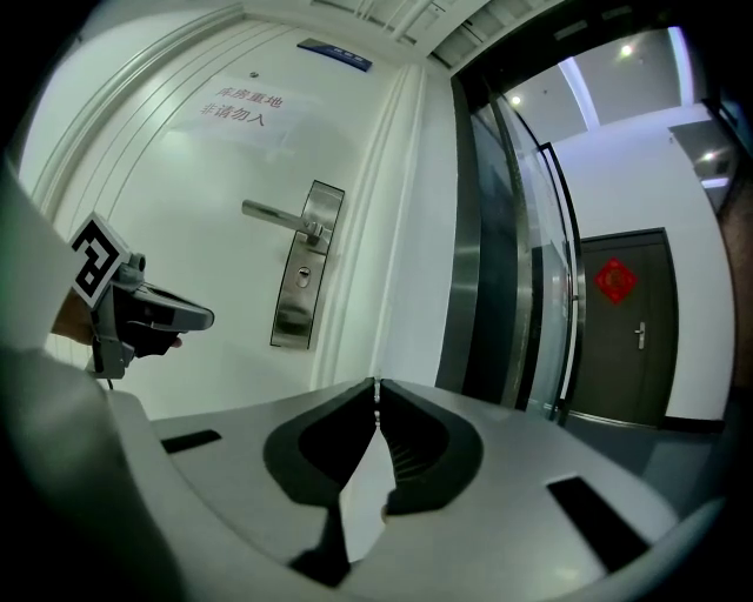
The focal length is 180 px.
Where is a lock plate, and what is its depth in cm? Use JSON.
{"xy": [307, 260], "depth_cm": 30.7}
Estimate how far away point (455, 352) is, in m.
0.389
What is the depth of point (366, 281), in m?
0.324
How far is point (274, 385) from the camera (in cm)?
28.0
